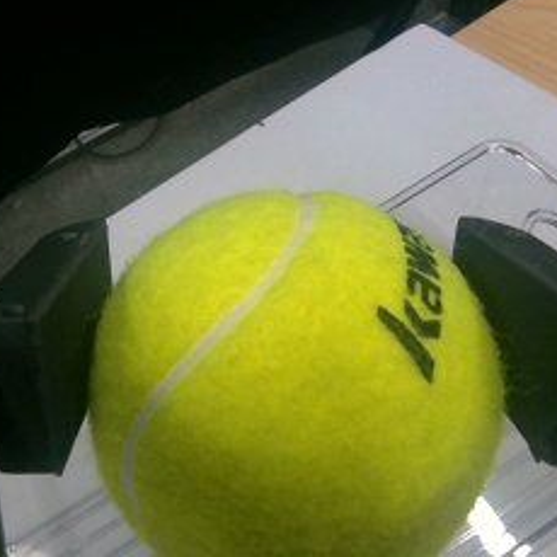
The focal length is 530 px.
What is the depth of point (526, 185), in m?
0.18
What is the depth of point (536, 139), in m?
0.27
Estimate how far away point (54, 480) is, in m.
0.23
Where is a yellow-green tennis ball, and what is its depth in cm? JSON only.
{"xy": [296, 417], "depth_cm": 6.4}
